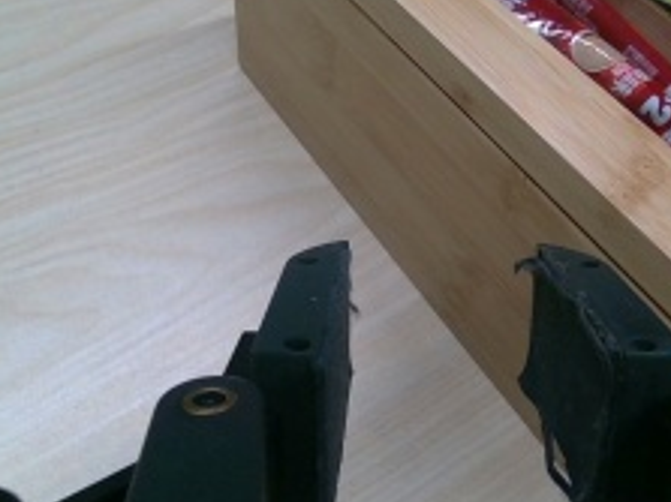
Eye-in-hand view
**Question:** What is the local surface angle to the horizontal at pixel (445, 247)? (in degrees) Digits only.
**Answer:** 89

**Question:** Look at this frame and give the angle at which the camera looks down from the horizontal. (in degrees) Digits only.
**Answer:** 54

